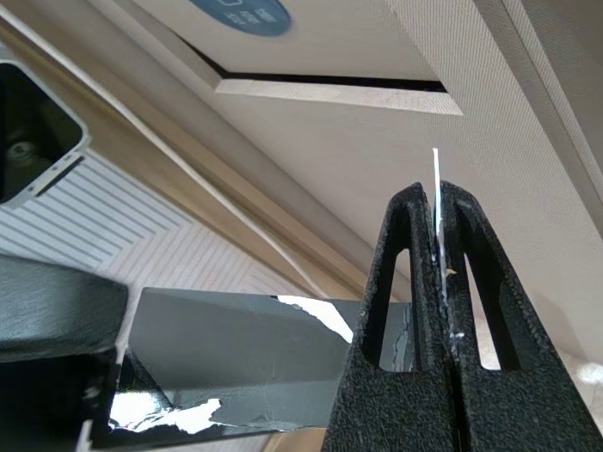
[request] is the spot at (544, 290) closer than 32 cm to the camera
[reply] No.
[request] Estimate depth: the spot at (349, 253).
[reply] Somewhere near 79 cm.
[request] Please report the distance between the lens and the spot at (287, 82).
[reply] 45 cm, roughly.
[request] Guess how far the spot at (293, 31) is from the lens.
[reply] The spot at (293, 31) sits about 36 cm away.
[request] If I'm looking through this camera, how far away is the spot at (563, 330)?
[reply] About 63 cm from the camera.
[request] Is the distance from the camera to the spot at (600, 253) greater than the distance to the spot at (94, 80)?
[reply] No.
